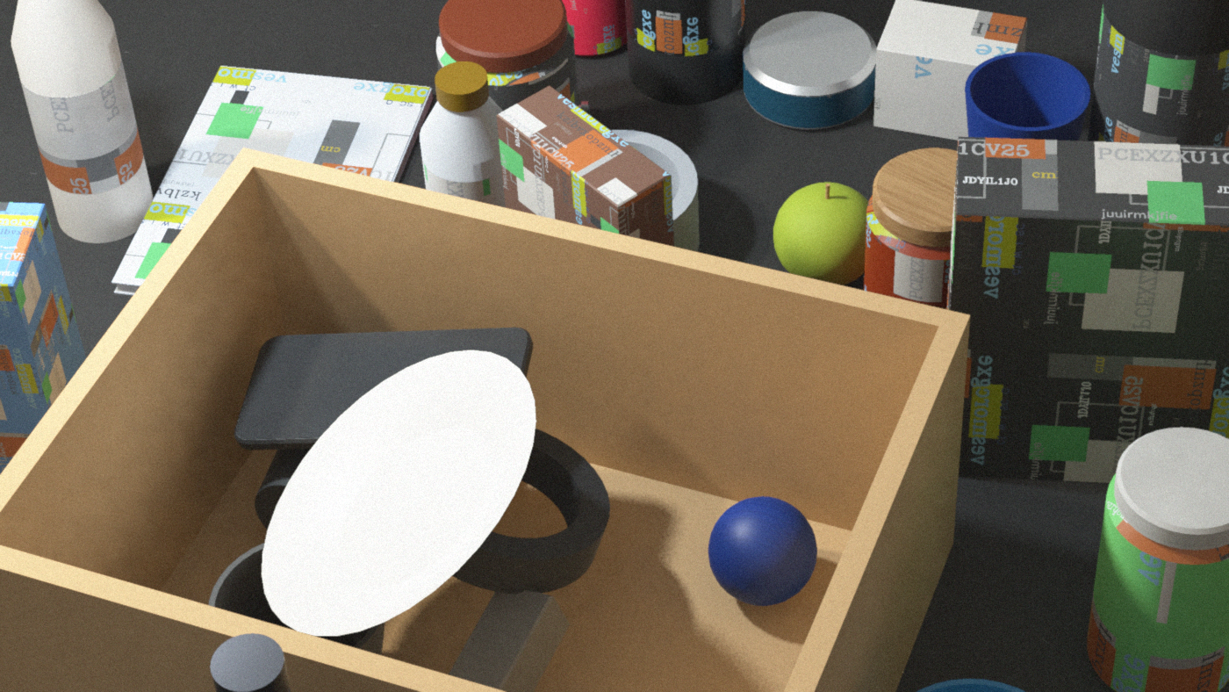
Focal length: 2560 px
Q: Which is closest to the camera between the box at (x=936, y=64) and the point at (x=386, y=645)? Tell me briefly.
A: The point at (x=386, y=645) is the nearer one.
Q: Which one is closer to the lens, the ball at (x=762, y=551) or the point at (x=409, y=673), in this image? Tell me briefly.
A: That's the point at (x=409, y=673).
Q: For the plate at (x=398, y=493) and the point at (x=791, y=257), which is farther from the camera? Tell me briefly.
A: My answer is the point at (x=791, y=257).
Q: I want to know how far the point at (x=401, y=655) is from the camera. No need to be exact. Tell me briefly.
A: 4 ft from the camera.
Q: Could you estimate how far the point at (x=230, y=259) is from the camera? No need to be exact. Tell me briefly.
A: Somewhere near 4 ft.
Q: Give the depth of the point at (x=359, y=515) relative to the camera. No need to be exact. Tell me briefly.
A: Somewhere near 4 ft.
